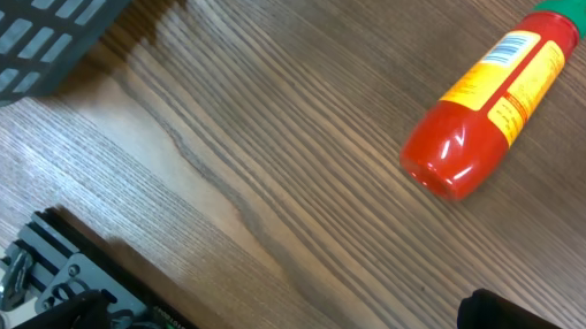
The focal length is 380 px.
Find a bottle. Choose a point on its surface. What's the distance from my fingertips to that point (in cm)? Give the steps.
Where the fingertips would meet: at (286, 311), depth ≈ 9.5 cm
Bottle: at (456, 147), depth ≈ 25.1 cm
Forward = object depth - fingertip depth = 25.1 - 9.5 = 15.6 cm
Right of the fingertips ≈ 11.3 cm
Down from the fingertips ≈ -5.5 cm
Distance = sqrt(forward^2 + right^2 + down^2) = sqrt(15.6^2 + 11.3^2 + (-5.5)^2) = 20.0 cm
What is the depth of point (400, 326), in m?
0.322
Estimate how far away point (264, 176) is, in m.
0.315
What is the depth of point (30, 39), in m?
0.230
